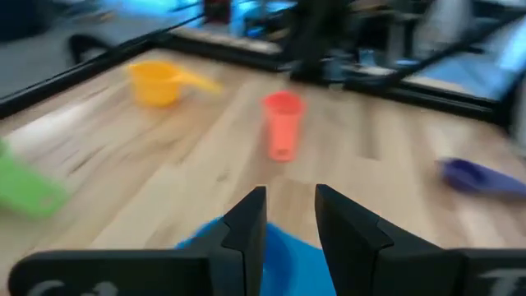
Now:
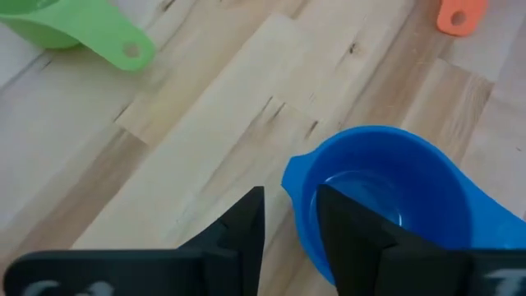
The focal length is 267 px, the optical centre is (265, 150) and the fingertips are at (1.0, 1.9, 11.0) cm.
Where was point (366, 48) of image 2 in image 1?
[233, 175]
